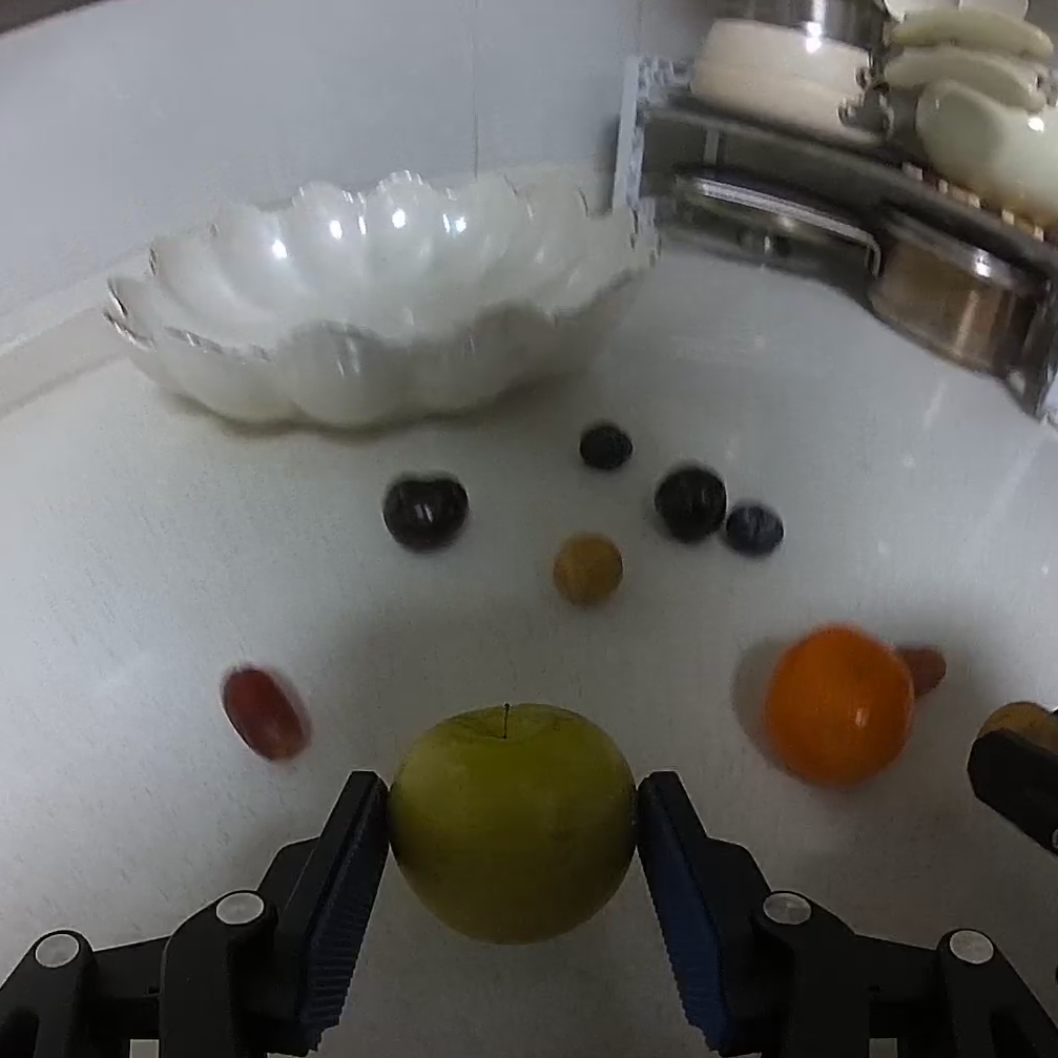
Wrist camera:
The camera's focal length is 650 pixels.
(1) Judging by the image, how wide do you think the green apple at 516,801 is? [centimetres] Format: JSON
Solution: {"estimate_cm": 4.3}
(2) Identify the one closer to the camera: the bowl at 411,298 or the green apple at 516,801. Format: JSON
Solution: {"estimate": "green apple"}
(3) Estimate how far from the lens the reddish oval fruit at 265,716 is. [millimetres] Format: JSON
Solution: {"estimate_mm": 170}
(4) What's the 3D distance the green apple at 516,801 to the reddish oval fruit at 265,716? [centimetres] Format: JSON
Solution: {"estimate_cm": 9.6}
